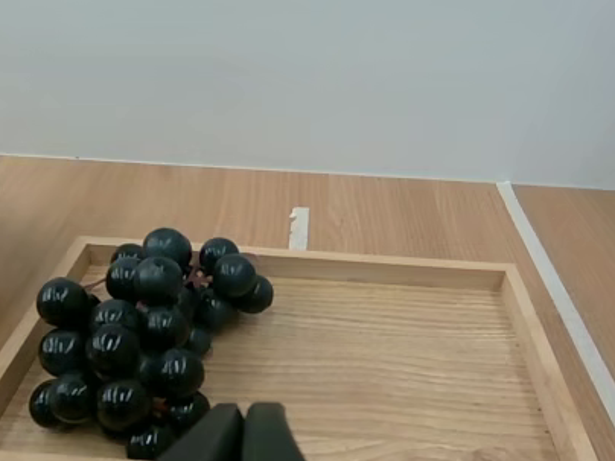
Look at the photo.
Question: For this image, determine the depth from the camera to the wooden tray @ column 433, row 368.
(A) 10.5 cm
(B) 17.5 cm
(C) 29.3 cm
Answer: C

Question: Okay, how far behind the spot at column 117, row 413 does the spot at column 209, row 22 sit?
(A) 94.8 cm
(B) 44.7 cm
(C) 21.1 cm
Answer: C

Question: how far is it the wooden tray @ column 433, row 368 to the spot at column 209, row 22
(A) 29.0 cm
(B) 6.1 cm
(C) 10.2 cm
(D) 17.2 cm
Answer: A

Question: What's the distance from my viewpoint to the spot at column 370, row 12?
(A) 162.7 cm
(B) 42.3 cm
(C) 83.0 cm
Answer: B

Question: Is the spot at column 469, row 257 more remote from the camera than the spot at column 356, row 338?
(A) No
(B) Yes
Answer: B

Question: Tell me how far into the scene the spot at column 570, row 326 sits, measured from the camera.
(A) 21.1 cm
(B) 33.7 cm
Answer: B

